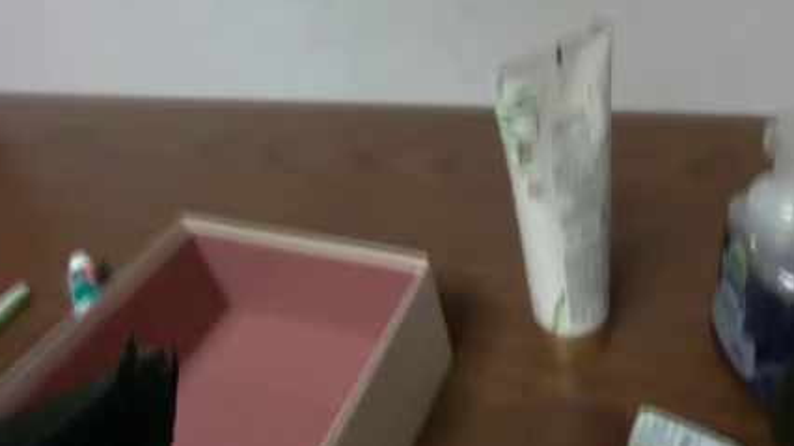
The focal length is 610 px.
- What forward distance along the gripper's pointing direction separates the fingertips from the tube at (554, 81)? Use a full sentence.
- The approach depth from the fingertips to the tube at (554, 81) is about 8.2 inches.
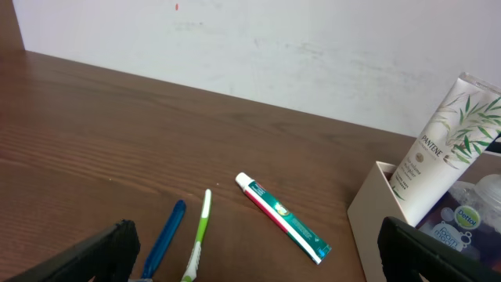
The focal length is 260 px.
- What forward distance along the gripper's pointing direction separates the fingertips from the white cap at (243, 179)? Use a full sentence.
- The approach depth from the fingertips to the white cap at (243, 179) is about 8.4 inches.
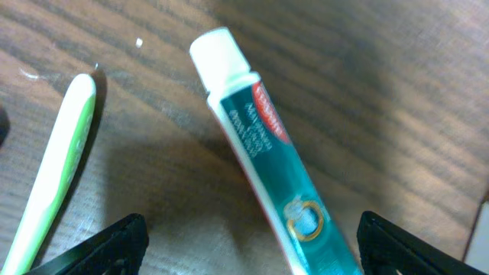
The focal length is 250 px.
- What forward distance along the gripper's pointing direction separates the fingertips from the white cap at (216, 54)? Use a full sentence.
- The approach depth from the fingertips to the white cap at (216, 54) is about 0.8 inches.
